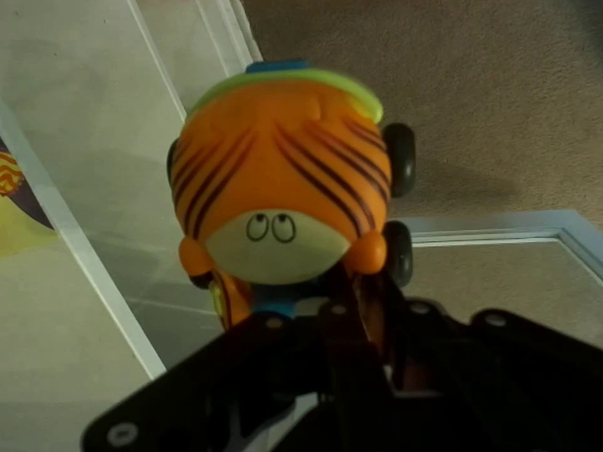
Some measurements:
Compared with the printed sheet at (2, 235), is pixel (113, 49) closer to the camera? no
Compared with pixel (510, 218), is pixel (267, 196) closer to the camera? yes
Compared with pixel (438, 274), is pixel (72, 312) closer to the camera? yes
Find out if pixel (178, 308) is farther than 300 millimeters from the camera yes
Let me know whether pixel (70, 193) is farther from the camera than 1000 millimeters. no
